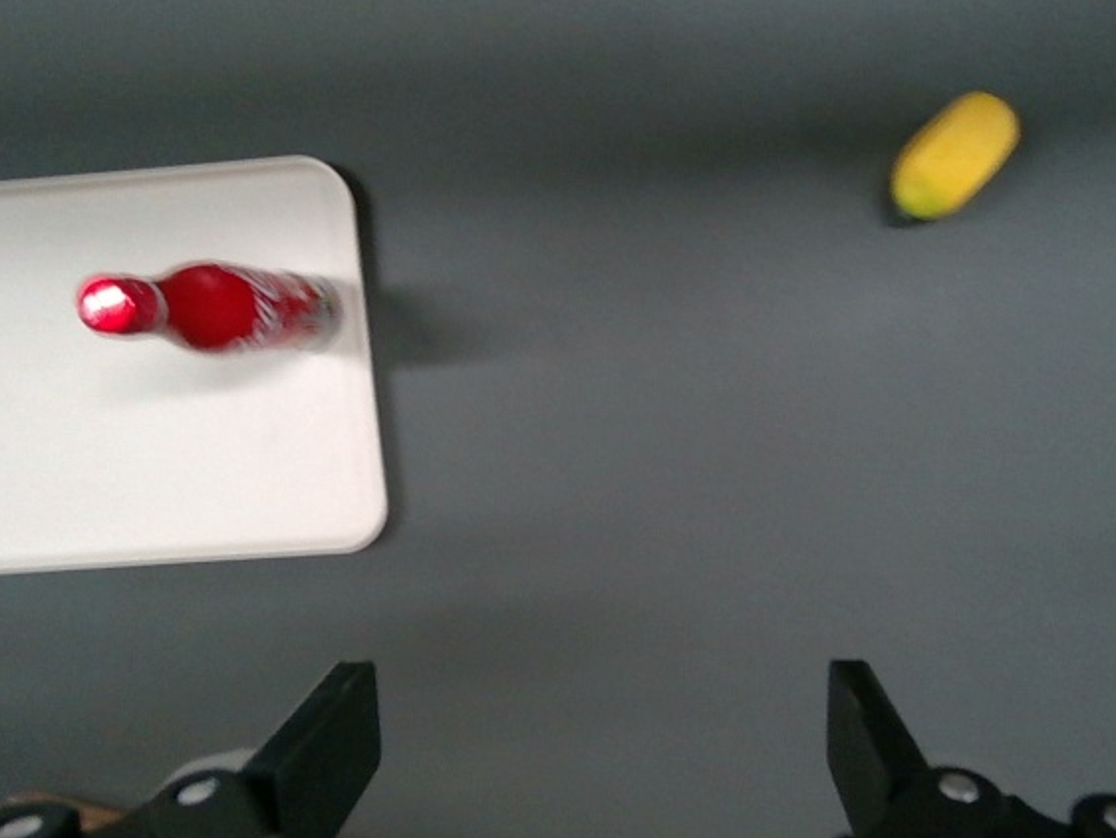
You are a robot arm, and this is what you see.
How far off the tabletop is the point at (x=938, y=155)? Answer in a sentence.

Measured up from the tabletop, the point at (x=938, y=155) is at 47 mm.

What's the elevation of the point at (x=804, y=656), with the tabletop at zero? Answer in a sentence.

Relative to the tabletop, the height of the point at (x=804, y=656) is 0 mm.

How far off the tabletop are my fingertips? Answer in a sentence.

To bring its tips level with the tabletop, the hand must descend 370 mm.

